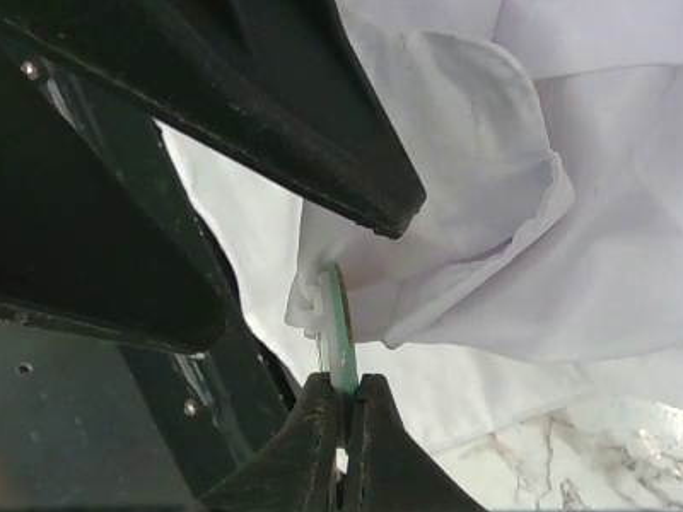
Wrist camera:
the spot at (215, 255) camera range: 16 inches
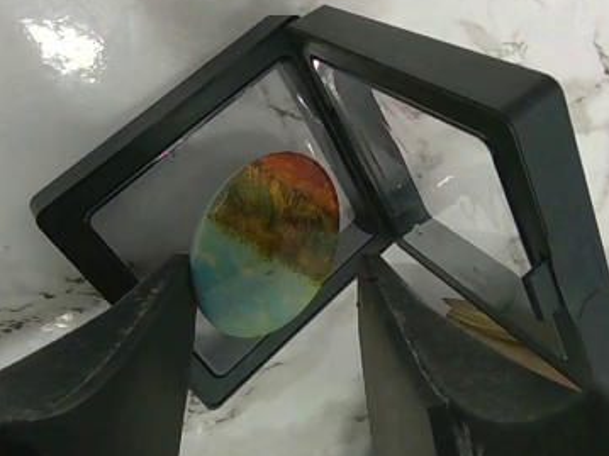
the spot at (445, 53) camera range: 4 inches
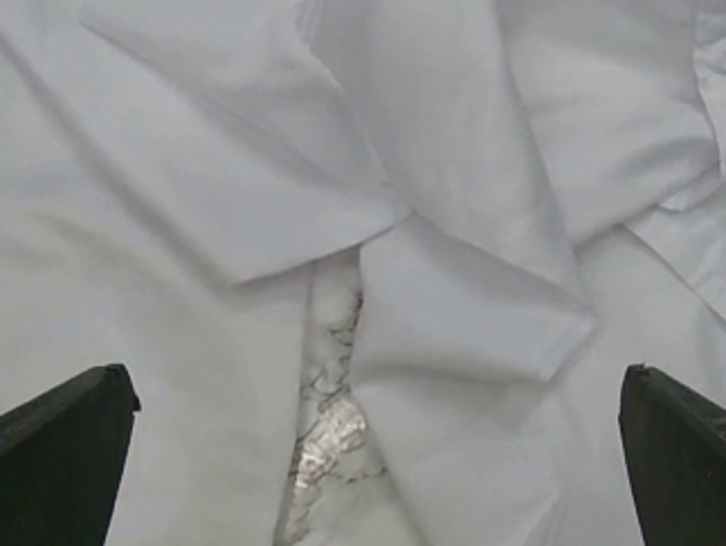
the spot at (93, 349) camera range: 14 inches
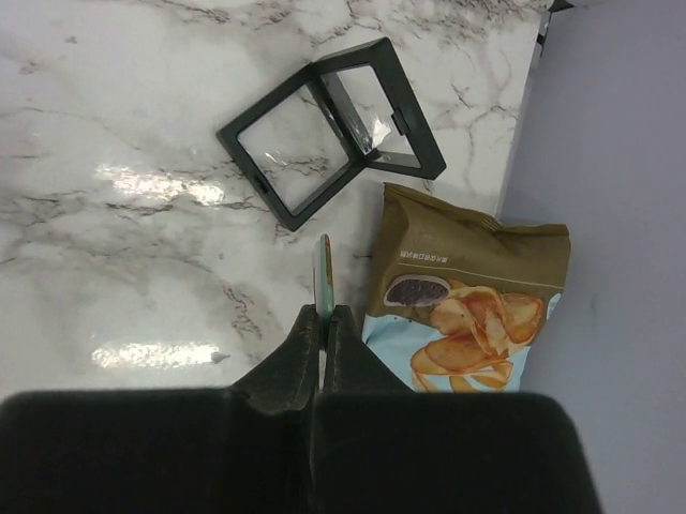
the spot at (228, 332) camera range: 10 inches
